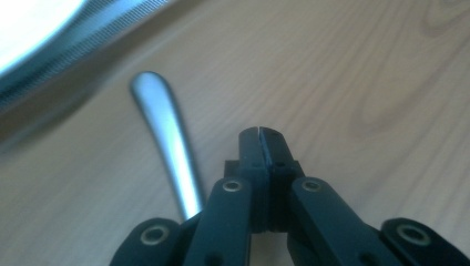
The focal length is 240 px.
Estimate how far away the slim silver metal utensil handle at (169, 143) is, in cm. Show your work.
Real span ≈ 1.4 cm
Edge pixels: (159, 148), (186, 137)
Apparent span = sqrt((186 - 159)^2 + (148 - 137)^2) = 29 px
Distance = focal length * real span / apparent span = 240 * 1.4 / 29 = 11.6 cm
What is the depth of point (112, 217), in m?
0.099
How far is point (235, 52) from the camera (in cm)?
13.8
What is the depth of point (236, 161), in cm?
8.6
